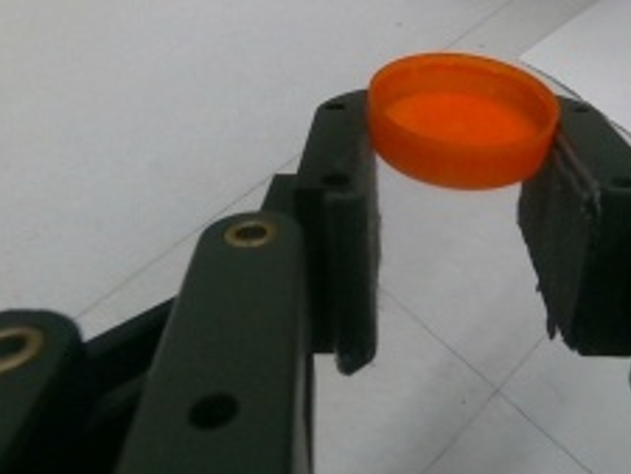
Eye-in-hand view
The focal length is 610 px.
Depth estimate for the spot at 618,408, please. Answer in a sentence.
The spot at 618,408 sits about 140 mm away.
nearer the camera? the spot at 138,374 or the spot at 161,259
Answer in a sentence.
The nearer one is the spot at 138,374.
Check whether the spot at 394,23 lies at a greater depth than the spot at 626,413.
Yes.
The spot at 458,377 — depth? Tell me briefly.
Approximately 150 mm.
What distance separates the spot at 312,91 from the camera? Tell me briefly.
210 mm, roughly.
